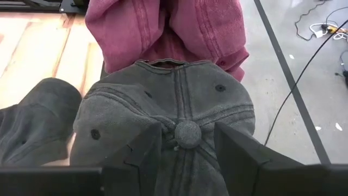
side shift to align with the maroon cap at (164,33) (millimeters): left 22
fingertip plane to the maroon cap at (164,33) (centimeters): 13.9
